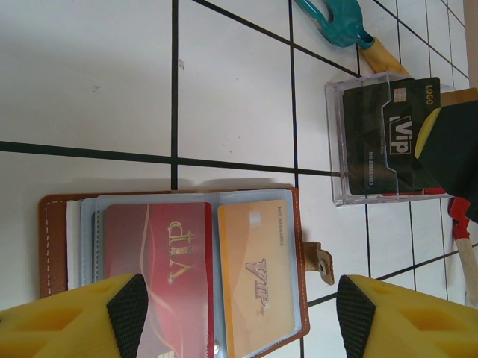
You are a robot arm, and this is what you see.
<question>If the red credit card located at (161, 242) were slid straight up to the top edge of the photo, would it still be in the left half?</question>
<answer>Yes</answer>
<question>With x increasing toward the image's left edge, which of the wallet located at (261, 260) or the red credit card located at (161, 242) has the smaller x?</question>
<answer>The wallet</answer>
